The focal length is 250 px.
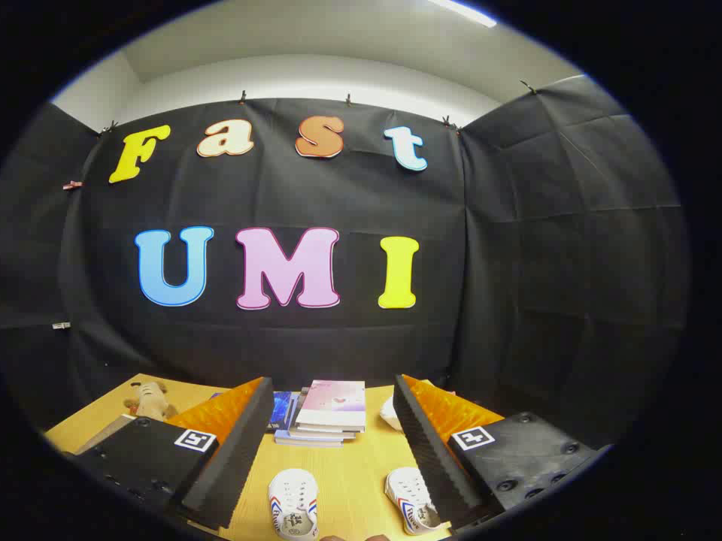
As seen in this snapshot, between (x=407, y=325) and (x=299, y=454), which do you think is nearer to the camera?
(x=299, y=454)

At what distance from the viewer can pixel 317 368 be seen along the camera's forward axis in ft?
2.769

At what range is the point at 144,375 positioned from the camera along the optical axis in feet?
2.045

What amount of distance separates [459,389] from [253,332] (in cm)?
96.9

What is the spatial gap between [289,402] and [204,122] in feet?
4.285

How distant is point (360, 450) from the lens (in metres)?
0.432

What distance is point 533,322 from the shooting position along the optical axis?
75.5 cm

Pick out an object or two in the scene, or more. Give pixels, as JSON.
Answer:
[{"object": "pale wooden table", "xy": [354, 481]}]

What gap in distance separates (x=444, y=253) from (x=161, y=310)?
1.175 meters

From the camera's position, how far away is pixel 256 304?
0.796m

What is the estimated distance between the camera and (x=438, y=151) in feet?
3.341

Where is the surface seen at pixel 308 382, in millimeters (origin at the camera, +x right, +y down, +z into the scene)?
(-191, 487, 833)

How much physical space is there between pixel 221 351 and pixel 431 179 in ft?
3.848

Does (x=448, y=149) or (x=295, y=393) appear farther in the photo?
(x=448, y=149)

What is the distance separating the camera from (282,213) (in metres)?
0.827

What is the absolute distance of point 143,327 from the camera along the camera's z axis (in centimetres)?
67.3

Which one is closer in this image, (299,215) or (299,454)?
(299,454)

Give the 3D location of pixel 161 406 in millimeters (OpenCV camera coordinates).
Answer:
(-557, 442, 417)
